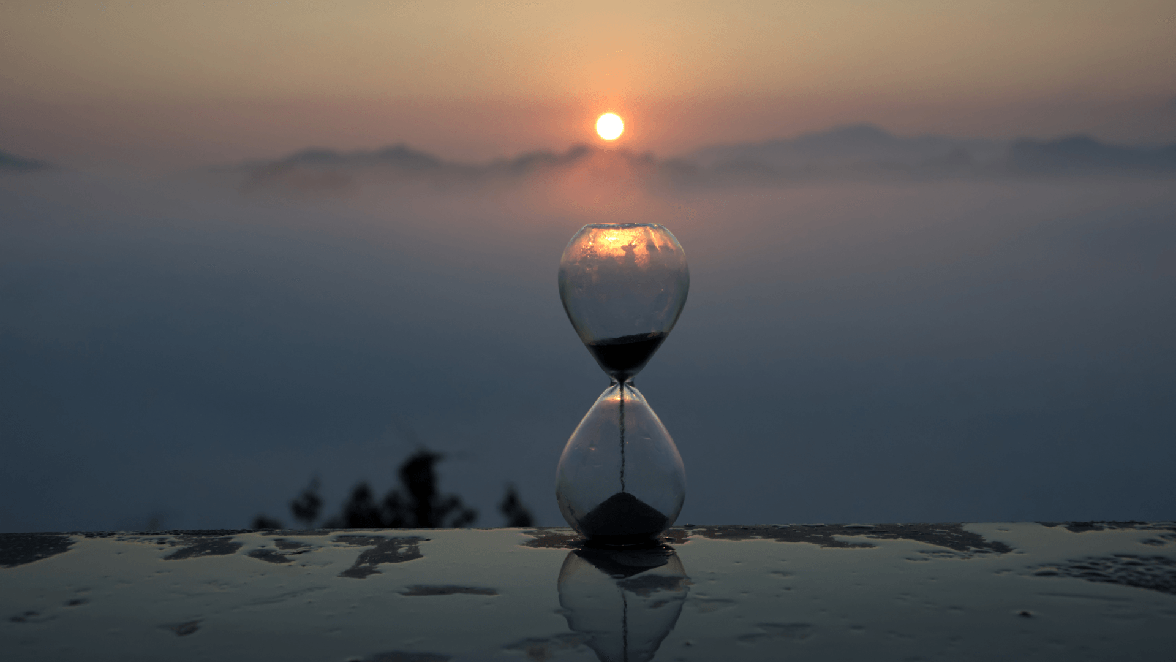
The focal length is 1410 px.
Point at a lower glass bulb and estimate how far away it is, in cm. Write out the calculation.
Position in the image: (620, 471)
Edge pixels: (620, 544), (622, 382)
Apparent size = sqrt((622 - 620)**2 + (544 - 382)**2) = 162 px
Real size ~ 7.7 cm
Distance from the camera = focal length * real size / apparent size = 1410 * 7.7 / 162 = 67.0 cm
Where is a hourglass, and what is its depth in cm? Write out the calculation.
Position in the image: (621, 421)
Edge pixels: (618, 543), (623, 225)
Apparent size = sqrt((623 - 618)**2 + (543 - 225)**2) = 318 px
Real size ~ 15.0 cm
Distance from the camera = focal length * real size / apparent size = 1410 * 15.0 / 318 = 66.5 cm
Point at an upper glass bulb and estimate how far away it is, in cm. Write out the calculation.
Position in the image: (623, 291)
Edge pixels: (620, 380), (626, 223)
Apparent size = sqrt((626 - 620)**2 + (380 - 223)**2) = 157 px
Real size ~ 7.3 cm
Distance from the camera = focal length * real size / apparent size = 1410 * 7.3 / 157 = 65.6 cm
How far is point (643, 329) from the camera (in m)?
0.653
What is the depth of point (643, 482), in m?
0.661
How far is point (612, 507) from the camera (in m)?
0.670
